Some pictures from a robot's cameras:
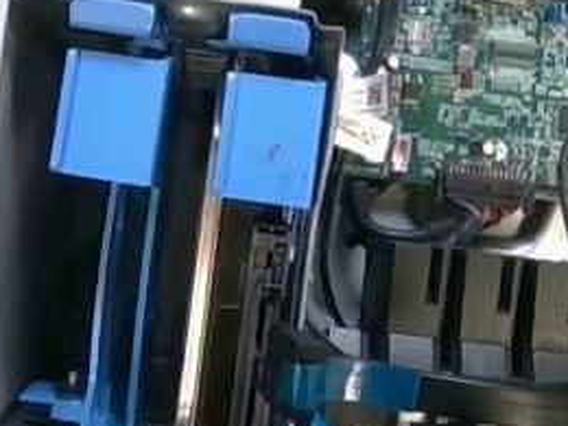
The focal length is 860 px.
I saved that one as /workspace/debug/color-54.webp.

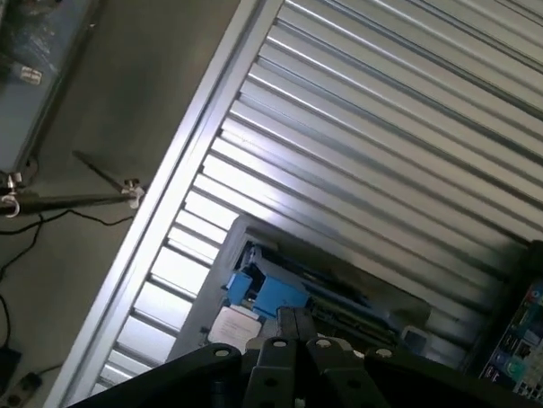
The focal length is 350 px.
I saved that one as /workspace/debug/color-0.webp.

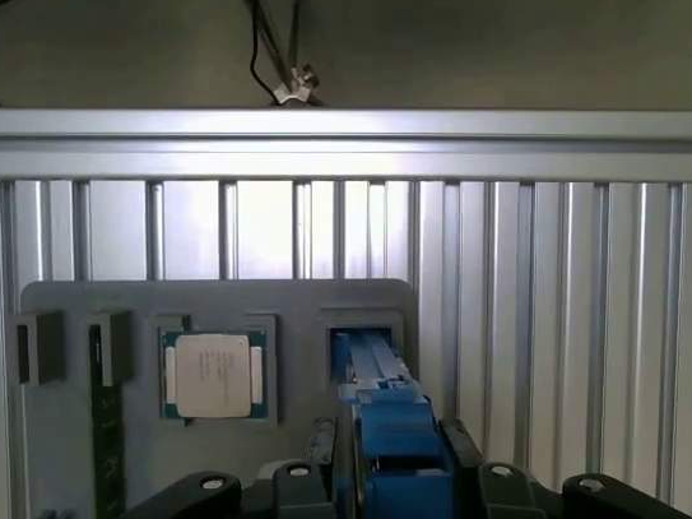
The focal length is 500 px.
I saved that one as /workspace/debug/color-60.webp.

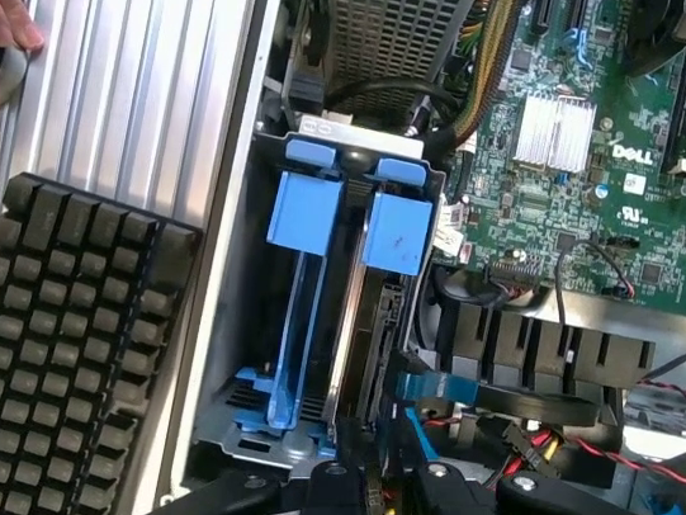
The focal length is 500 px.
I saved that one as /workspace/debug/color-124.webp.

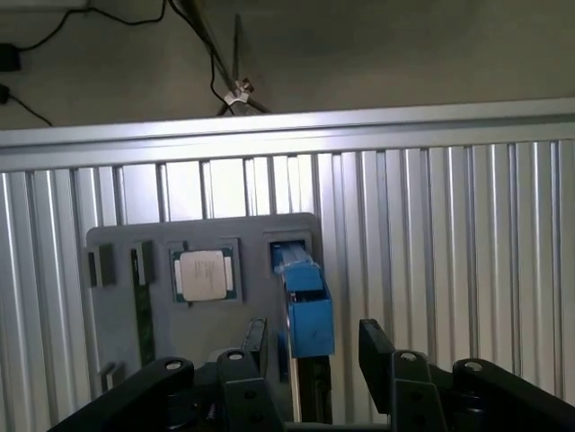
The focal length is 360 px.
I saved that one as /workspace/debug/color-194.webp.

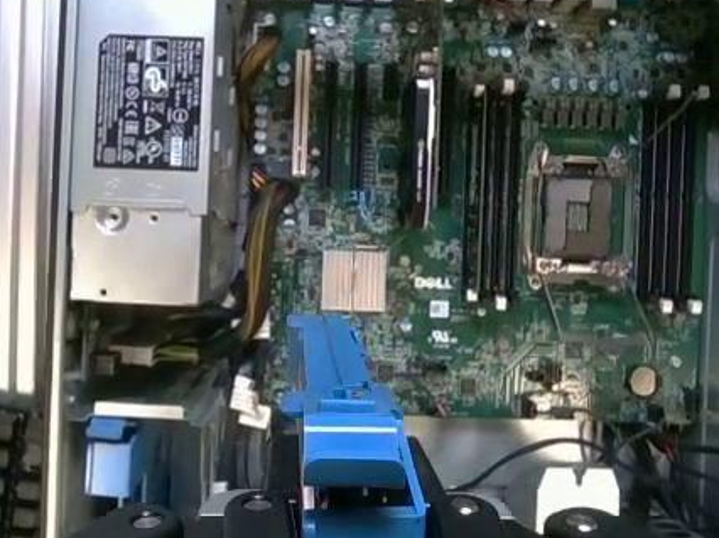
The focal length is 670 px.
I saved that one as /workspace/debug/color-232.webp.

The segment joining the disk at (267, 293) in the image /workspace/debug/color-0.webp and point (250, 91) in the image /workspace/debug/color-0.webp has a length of 22 centimeters.
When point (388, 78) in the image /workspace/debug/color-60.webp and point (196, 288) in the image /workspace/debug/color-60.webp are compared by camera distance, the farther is point (388, 78) in the image /workspace/debug/color-60.webp.
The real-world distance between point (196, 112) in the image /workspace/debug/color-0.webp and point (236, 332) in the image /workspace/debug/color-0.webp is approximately 21 centimeters.
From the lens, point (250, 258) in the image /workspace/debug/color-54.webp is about 19 centimeters away.
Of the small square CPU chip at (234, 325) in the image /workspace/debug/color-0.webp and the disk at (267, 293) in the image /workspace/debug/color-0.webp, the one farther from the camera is the small square CPU chip.
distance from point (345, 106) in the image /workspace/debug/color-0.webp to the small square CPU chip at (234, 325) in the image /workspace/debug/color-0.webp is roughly 24 centimeters
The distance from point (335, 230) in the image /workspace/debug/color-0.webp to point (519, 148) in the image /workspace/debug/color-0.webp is 20 centimeters.
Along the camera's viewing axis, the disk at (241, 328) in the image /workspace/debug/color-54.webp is 19 centimeters out.
